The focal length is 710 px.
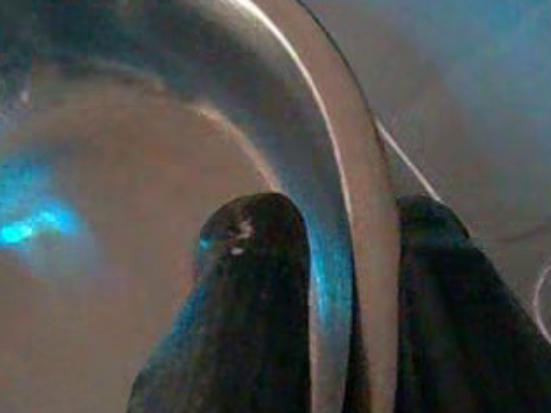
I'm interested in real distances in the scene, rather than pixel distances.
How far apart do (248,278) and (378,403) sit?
18 mm

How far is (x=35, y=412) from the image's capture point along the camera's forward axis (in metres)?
0.13

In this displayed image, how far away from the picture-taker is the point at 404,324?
71 mm

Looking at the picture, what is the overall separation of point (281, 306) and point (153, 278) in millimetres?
71

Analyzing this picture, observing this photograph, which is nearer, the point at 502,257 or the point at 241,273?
the point at 241,273

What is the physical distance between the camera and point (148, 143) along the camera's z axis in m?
0.15

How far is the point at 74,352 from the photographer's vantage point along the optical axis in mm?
139

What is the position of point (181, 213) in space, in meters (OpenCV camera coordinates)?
(-0.019, 0.001, 0.141)

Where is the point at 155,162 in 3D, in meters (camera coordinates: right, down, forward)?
(-0.025, -0.009, 0.147)

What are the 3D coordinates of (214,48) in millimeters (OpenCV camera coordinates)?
(-11, -29, 129)

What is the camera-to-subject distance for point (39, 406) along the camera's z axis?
0.441 ft

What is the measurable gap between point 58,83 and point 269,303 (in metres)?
0.11

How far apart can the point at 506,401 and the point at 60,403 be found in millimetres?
95

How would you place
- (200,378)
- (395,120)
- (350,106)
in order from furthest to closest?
(395,120) → (350,106) → (200,378)

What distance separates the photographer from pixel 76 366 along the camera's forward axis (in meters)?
0.14

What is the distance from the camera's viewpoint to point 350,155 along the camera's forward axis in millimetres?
91

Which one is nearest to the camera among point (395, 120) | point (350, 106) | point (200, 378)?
point (200, 378)

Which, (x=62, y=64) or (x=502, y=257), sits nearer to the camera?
(x=502, y=257)

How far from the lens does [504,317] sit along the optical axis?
0.224ft

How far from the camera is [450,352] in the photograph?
0.07 meters

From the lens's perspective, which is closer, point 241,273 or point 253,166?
point 241,273

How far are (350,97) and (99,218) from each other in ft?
0.24

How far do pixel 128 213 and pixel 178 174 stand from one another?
14mm
